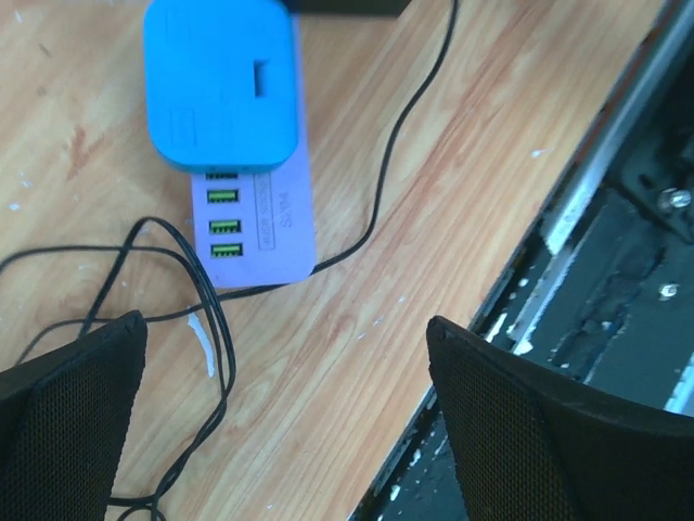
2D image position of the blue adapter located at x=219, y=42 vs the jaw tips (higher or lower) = higher
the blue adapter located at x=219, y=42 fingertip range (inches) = 4.1
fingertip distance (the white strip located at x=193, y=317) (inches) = 3.1
